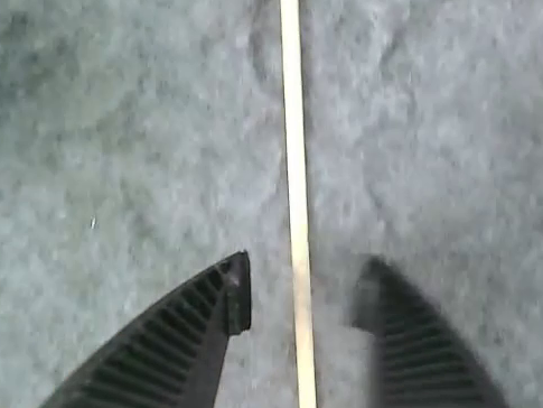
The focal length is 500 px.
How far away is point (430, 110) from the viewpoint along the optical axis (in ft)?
0.558

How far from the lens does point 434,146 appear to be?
0.562ft

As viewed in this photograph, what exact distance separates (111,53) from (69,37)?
0.044 ft

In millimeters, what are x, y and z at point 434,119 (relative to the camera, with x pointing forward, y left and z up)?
(171, -56, 29)

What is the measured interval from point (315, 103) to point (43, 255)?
0.101m

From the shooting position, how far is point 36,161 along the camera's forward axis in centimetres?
16.4

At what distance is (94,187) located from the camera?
166 mm

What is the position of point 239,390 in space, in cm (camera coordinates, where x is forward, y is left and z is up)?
(17.4, 1.1, -6.3)

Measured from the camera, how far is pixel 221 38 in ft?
0.537

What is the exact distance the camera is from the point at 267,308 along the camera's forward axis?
0.566ft

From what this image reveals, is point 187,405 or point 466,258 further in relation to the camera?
point 466,258

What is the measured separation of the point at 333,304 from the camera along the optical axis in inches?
6.83

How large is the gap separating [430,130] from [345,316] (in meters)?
0.070

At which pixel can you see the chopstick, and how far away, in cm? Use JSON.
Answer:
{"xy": [296, 176], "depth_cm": 16.8}

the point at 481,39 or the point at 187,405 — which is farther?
the point at 481,39

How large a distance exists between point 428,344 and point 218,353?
43 millimetres

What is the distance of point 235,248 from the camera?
0.170 m
